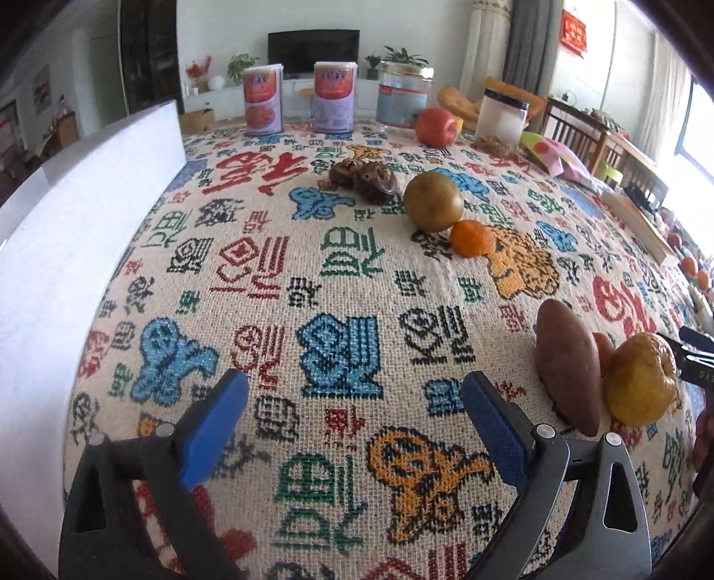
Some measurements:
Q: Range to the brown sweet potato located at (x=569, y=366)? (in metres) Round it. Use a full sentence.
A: From where the picture was taken, the brown sweet potato located at (x=569, y=366) is about 0.11 m away.
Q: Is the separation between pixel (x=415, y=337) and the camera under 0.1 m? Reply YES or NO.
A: NO
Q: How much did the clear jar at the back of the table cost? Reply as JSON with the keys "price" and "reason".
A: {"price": null, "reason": "I can't tell what the jar cost from a photo."}
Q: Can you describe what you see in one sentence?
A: My open gripper is over a table with a colourful patterned cloth, on which there are several fruits, a long brown tuber and some containers, with a living room behind.
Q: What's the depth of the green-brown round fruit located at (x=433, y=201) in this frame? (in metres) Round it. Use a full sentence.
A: From where the picture was taken, the green-brown round fruit located at (x=433, y=201) is about 0.18 m away.
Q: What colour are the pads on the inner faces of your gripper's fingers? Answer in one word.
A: Blue
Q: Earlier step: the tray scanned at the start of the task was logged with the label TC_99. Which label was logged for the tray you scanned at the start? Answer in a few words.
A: The label was TC_99.
